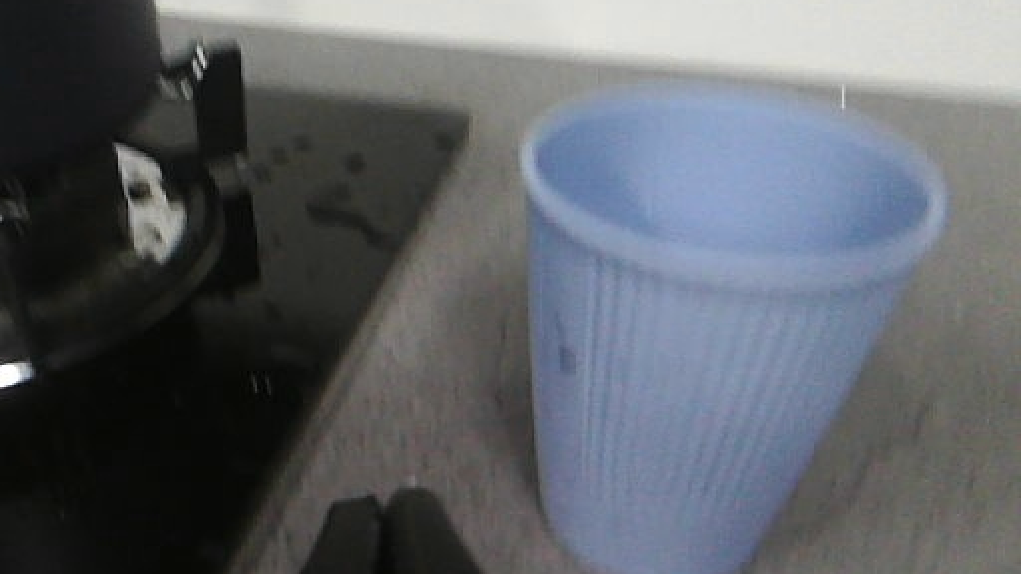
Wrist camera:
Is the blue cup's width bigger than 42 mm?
Yes
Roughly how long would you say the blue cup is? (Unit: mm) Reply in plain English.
A ruler laid along the blue cup would read about 117 mm.
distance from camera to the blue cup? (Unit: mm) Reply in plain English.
The scene depth at the blue cup is 183 mm.
